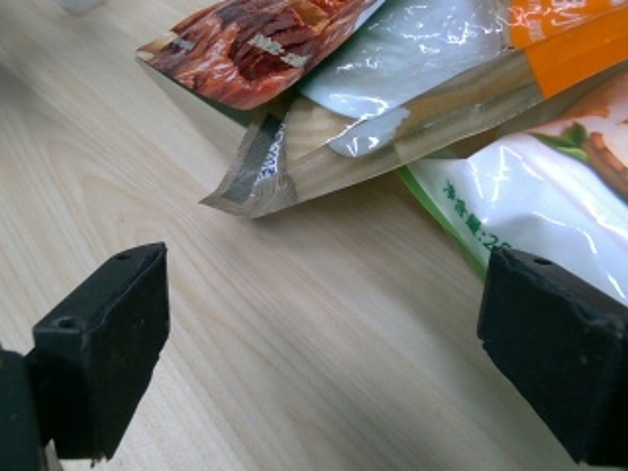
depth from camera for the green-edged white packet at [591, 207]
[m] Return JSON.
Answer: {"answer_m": 0.105}
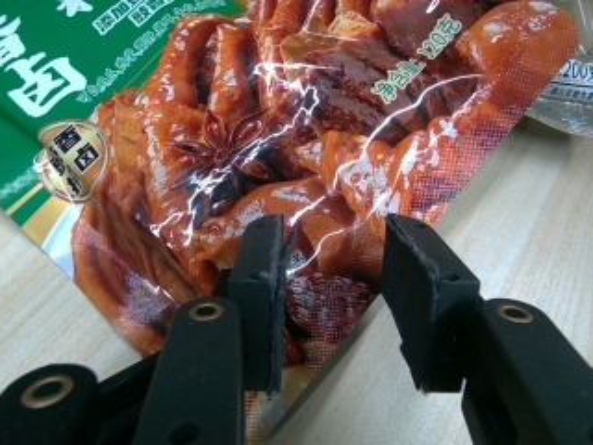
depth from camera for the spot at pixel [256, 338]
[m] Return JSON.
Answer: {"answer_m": 0.069}
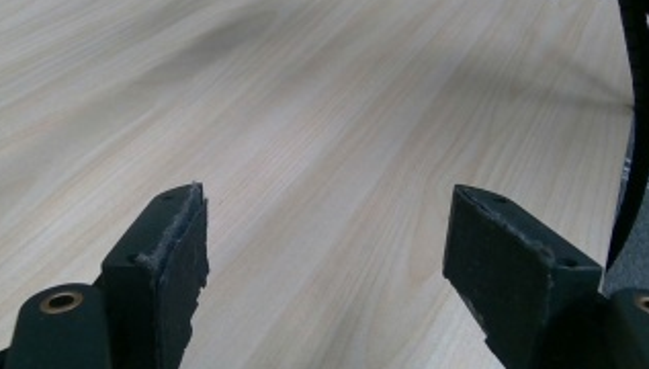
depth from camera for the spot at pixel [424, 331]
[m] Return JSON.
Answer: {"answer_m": 0.172}
